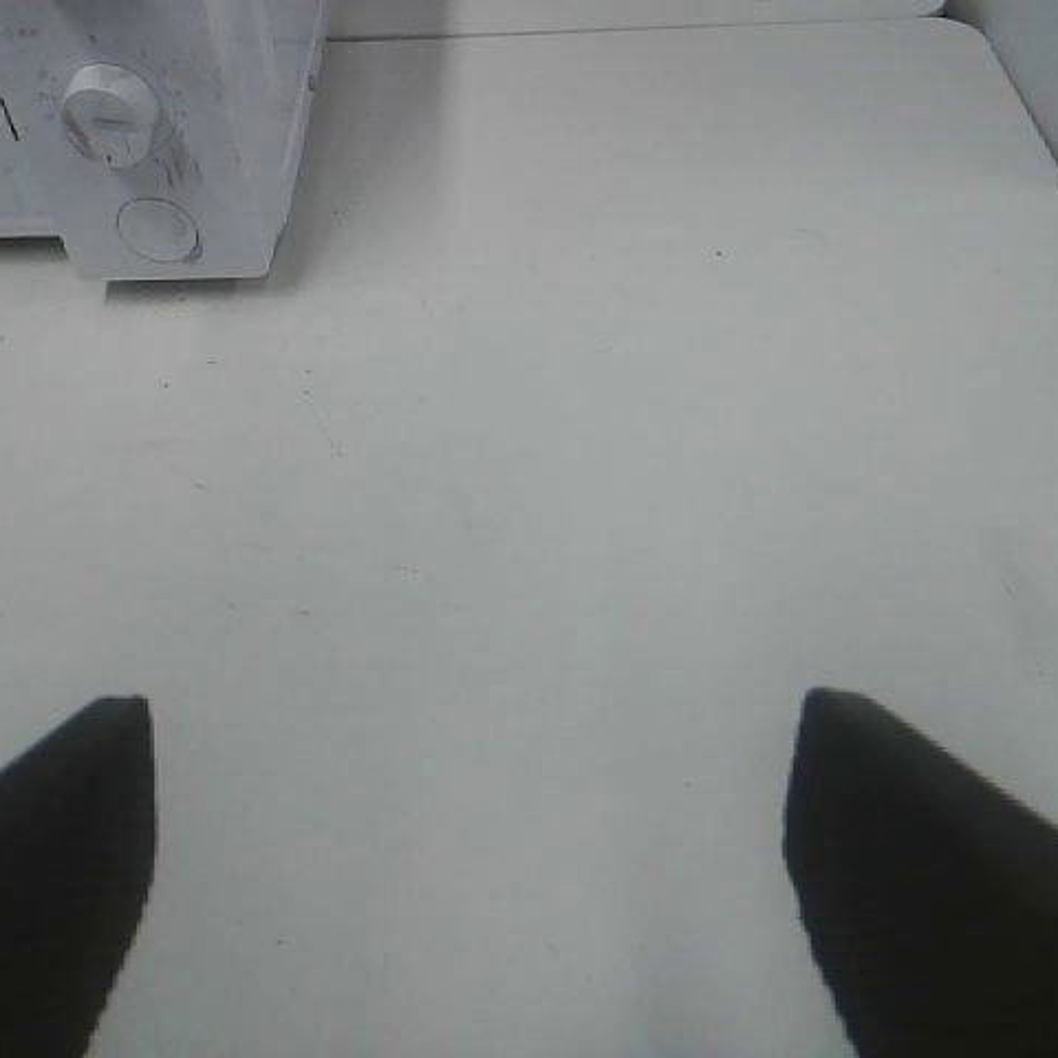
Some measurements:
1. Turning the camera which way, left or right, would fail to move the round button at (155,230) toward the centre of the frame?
Right
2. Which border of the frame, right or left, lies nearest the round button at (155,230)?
Left
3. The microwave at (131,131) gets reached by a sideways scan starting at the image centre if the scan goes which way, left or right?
Left
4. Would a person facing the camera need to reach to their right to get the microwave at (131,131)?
Yes
